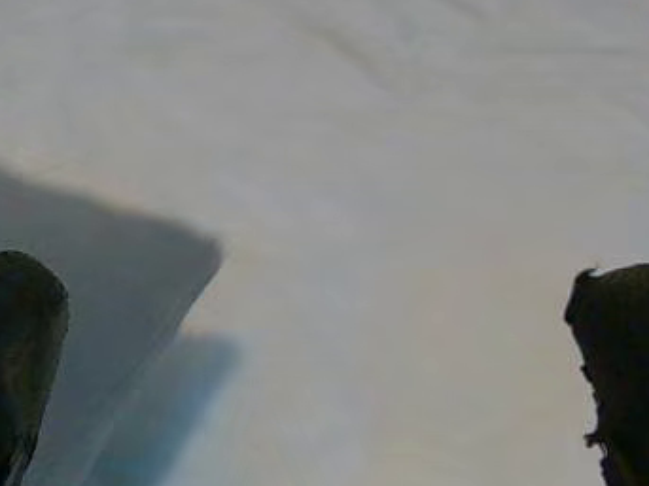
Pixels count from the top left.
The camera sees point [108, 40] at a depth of fifty-six centimetres.
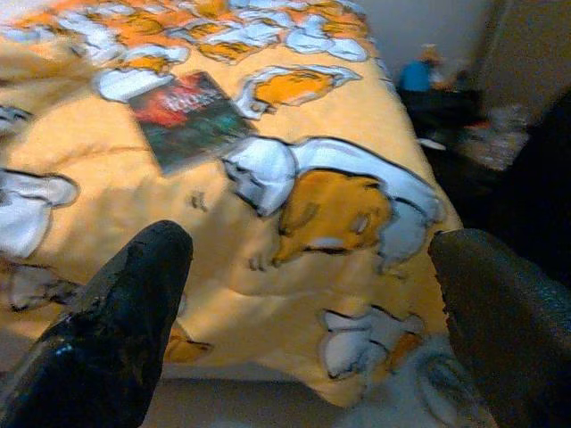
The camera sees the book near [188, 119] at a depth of fifty-one centimetres.
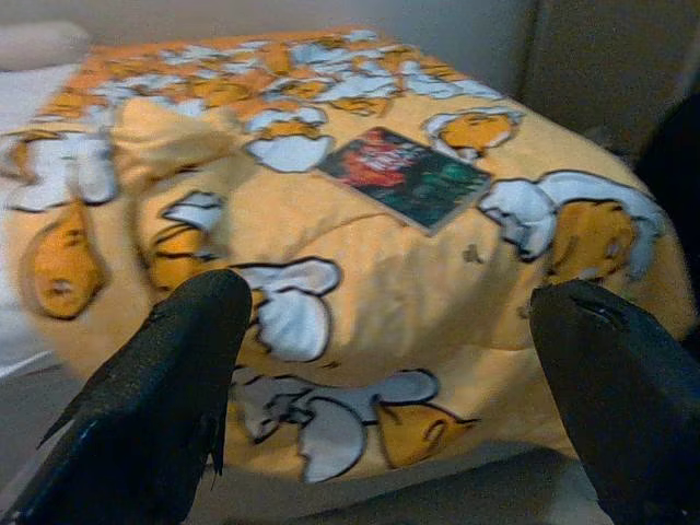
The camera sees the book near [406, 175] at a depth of fifty-eight centimetres.
